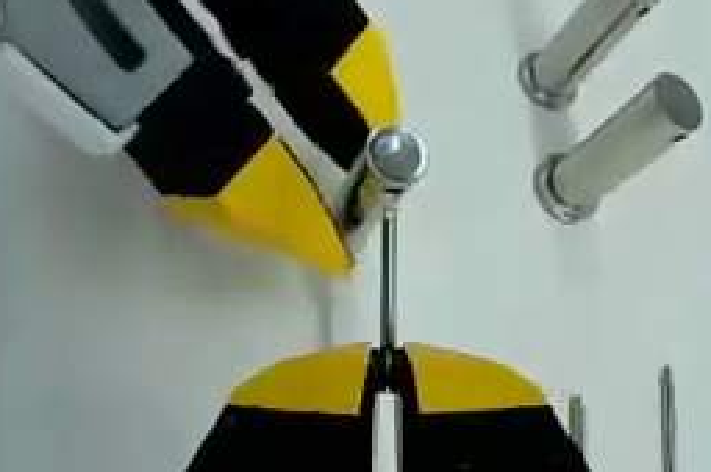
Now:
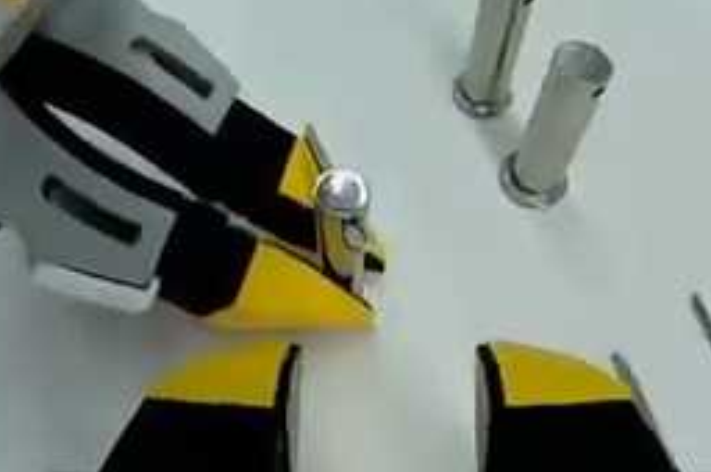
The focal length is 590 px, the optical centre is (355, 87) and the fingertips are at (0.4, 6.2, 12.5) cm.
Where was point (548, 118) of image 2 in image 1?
[612, 139]
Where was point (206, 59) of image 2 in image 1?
out of view
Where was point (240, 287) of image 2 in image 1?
[227, 181]
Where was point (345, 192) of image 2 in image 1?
[401, 156]
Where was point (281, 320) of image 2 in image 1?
[251, 235]
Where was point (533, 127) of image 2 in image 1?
[593, 141]
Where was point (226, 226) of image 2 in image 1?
[245, 100]
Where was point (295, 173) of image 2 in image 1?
[355, 62]
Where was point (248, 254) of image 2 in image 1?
[254, 145]
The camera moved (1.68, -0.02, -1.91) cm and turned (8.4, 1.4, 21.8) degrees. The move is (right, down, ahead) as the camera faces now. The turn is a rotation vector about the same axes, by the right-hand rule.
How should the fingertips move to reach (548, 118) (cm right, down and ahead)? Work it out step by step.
Match in image 1: (612, 139)
Lens distortion: too large to triangulate
Estimated depth ≈ 18.3 cm
Right of the camera ≈ 6.2 cm
Down from the camera ≈ 1.0 cm
Offset = (right, down, depth) - fingertips = (6.2, 1.0, 18.3) - (0.4, 6.2, 12.5) = (5.8, -5.2, 5.8) cm
Is that point where the fingertips would close? no
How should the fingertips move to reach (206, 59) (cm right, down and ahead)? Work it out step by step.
Match in image 1: out of view, so can't triangulate
Estimated depth ≈ 16.6 cm
Right of the camera = (x - centre x) * depth / focal length = (206 - 355) * 16.6 / 590 = -4.2 cm
Down from the camera = (y - centre y) * depth / focal length = (59 - 87) * 16.6 / 590 = -0.8 cm
Offset = (right, down, depth) - fingertips = (-4.2, -0.8, 16.6) - (0.4, 6.2, 12.5) = (-4.6, -7.0, 4.1) cm
Is that point where the fingertips would close? no
